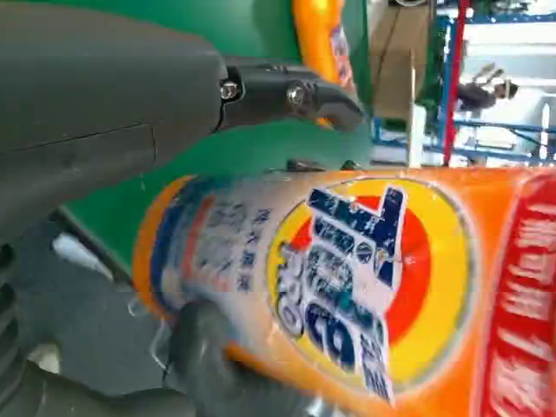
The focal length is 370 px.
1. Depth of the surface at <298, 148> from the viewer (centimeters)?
Roughly 69.8 centimeters
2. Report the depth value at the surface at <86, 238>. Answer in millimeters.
Roughly 334 millimeters
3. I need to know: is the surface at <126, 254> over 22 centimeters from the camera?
Yep
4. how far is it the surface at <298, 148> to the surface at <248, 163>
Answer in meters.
Roughly 0.175 meters
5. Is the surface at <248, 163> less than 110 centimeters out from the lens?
Yep
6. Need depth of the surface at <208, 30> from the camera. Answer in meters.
Roughly 0.416 meters
